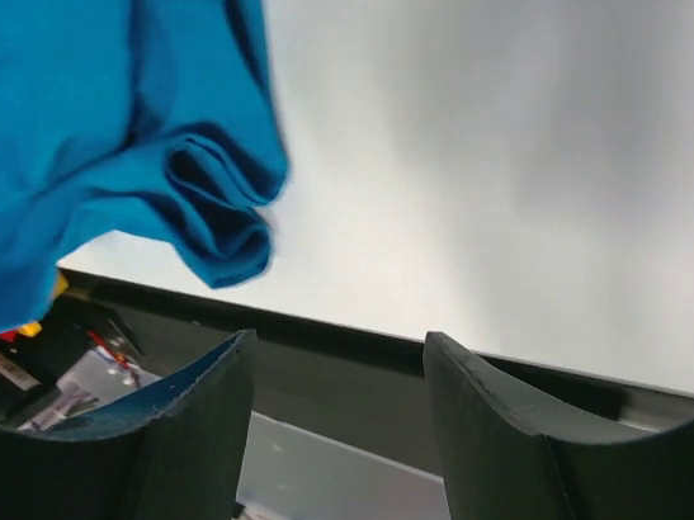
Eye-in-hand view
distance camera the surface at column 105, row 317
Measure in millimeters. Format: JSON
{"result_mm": 511}
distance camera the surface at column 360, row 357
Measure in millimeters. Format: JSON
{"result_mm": 320}
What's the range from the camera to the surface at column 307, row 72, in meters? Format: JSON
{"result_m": 0.212}
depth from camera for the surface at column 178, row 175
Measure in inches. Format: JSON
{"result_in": 10.6}
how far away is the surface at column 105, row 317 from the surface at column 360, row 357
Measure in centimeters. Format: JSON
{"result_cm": 32.2}
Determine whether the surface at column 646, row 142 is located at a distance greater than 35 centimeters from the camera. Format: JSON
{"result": false}
